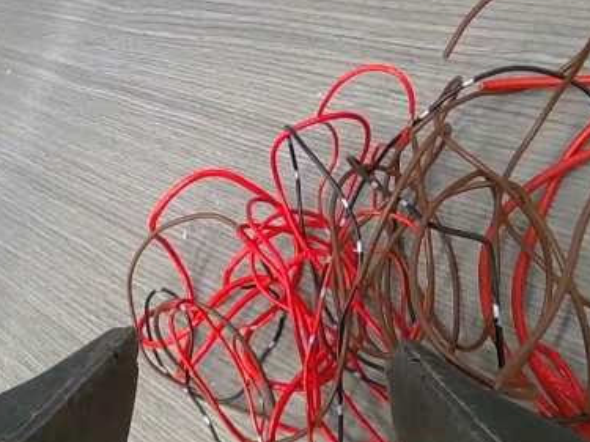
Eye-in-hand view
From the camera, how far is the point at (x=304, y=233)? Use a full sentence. Looking through the camera, the point at (x=304, y=233) is about 9.2 inches away.
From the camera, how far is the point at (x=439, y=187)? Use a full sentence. Looking through the camera, the point at (x=439, y=187) is about 8.6 inches away.
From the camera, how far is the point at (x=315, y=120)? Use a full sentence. Looking through the camera, the point at (x=315, y=120) is about 8.9 inches away.
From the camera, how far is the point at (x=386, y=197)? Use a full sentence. Looking through the camera, the point at (x=386, y=197) is about 8.6 inches away.
